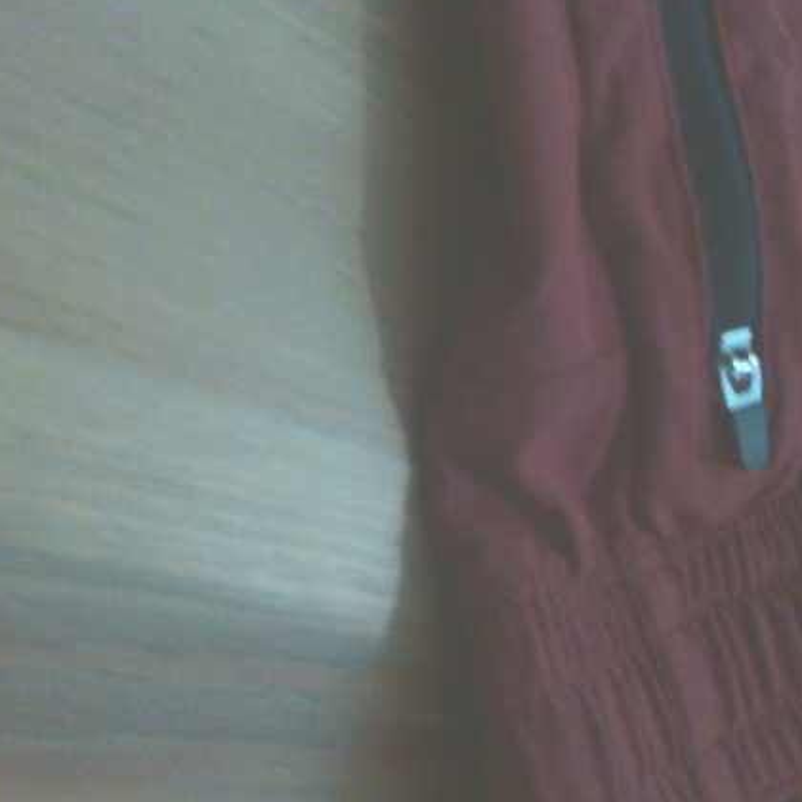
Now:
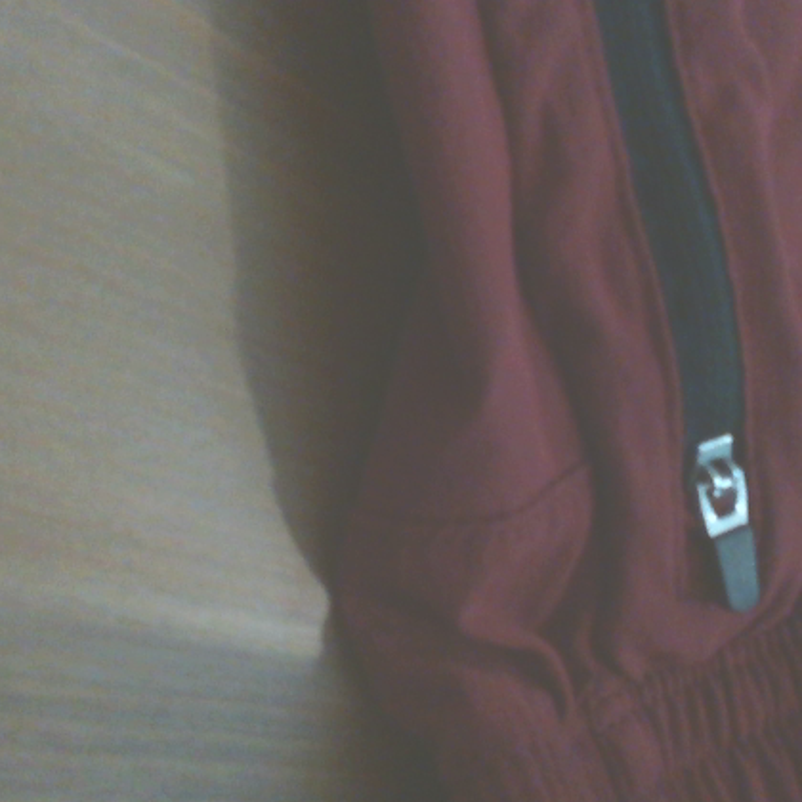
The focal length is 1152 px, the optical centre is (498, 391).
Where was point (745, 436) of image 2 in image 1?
[762, 332]
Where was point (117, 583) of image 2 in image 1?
[269, 413]
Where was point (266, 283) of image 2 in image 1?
[384, 194]
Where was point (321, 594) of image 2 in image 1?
[411, 438]
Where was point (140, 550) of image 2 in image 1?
[286, 391]
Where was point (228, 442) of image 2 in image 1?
[351, 315]
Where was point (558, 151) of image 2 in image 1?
[616, 99]
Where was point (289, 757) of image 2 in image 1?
[384, 560]
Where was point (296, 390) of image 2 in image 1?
[402, 279]
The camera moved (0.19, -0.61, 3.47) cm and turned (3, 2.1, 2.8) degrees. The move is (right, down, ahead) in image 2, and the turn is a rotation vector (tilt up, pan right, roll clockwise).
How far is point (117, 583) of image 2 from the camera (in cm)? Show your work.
Same point in image 1: (269, 413)
Lens distortion: small
With the camera's turn undone = (269, 413) rotated by (-3, -2.1, -2.8) degrees = (227, 486)
Parallax in x = 227 - 117 = 110 px
Pixels from centre = 227 - 498 = -271 px
Depth = (focal length × move right - pixels from centre × move ahead) / parallax = (1152 × 0.19 - (-271) × 3.47) / 110 = (218.88 - (-940.37)) / 110 = 1159.25 / 110 = 10.5 cm
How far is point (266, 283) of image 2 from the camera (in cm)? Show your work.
Same point in image 1: (384, 194)
Lens distortion: small
With the camera's turn undone = (384, 194) rotated by (-3, -2.1, -2.8) degrees = (334, 262)
Parallax in x = 334 - 266 = 68 px
Pixels from centre = 334 - 498 = -164 px
Depth = (focal length × move right - pixels from centre × move ahead) / parallax = (1152 × 0.19 - (-164) × 3.47) / 68 = (218.88 - (-569.08)) / 68 = 787.96 / 68 = 11.6 cm
